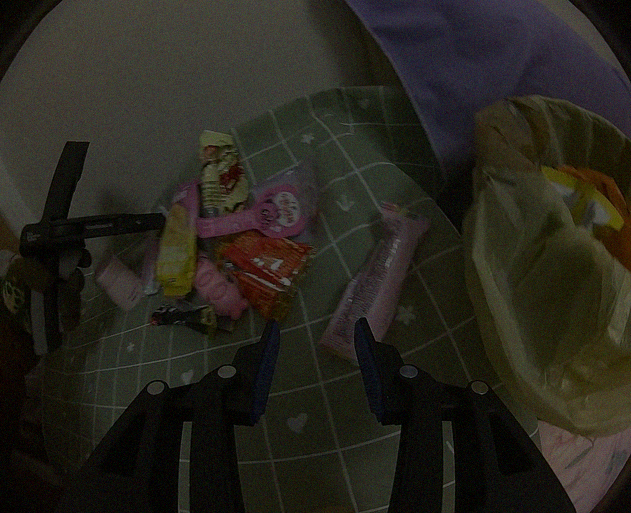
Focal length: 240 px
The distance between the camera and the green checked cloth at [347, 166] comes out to 8.0 inches.
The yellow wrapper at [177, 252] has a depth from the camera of 8.3 inches.
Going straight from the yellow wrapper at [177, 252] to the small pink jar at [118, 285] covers 4.7 inches.
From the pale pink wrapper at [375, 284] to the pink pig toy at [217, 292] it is 5.2 inches.
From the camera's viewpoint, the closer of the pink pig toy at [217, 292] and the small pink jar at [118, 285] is the pink pig toy.
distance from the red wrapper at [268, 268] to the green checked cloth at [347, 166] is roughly 4.4 inches
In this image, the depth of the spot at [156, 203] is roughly 11.1 inches.
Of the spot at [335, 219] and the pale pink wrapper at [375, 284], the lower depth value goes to the pale pink wrapper at [375, 284].
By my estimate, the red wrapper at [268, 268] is 7.5 inches from the camera.
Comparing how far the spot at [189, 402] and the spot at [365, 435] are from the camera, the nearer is the spot at [189, 402].
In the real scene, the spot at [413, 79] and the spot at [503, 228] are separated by 7.5 inches, point to point.
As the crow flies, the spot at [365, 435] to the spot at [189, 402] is 4.4 inches.
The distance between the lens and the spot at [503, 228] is 2.9 inches.
